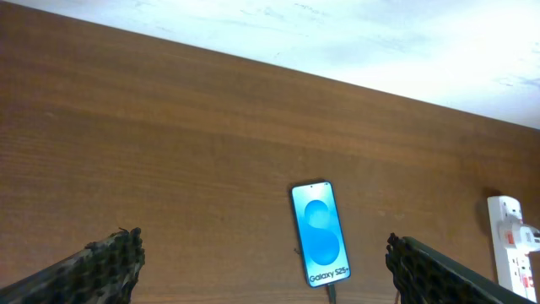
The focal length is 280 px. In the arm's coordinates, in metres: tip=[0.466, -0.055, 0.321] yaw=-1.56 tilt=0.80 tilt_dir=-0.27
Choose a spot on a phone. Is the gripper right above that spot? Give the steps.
Phone: pixel (314, 202)
Going straight down, the gripper lands at: (206, 240)
Error right in the picture: about 0.170 m
Error up in the picture: about 0.062 m
Picture right, in the arm's axes = (cos(yaw), sin(yaw)) = (cos(-1.56), sin(-1.56)) = (0.011, -1.000)
Picture up, in the arm's axes = (-sin(yaw), cos(yaw)) = (1.000, 0.011)
Move = error right * picture right + error up * picture up = 0.170 * (0.011, -1.000) + 0.062 * (1.000, 0.011) = (0.064, -0.169) m
New position = tip + move = (0.466, -0.055) + (0.064, -0.169) = (0.530, -0.224) m
Distance to move = sqrt(0.064^2 + (-0.169)^2) = 0.181 m
Lined up (within 0.02 m)? 0.181 >= 0.02, so no
